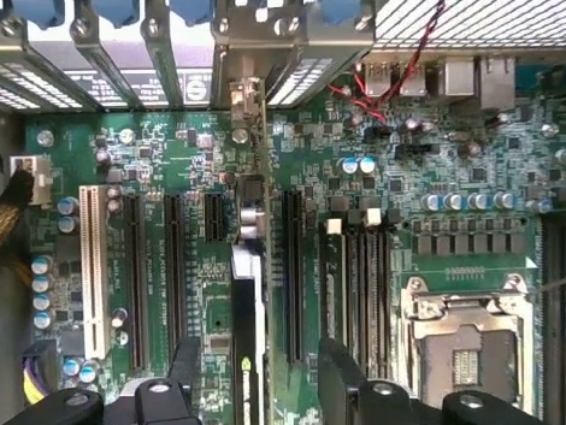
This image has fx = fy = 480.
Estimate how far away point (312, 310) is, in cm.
25.1
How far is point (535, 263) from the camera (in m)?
0.258
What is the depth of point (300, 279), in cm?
24.3
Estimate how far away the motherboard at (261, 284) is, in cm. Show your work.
Physical size ≈ 27.4 cm
Edge pixels: (32, 312), (544, 250)
Size in the image = √((544 - 32)² + (312 - 250)²) = 516 px
Depth = focal length × physical size / size in the image = 480 × 27.4 / 516 = 25.5 cm
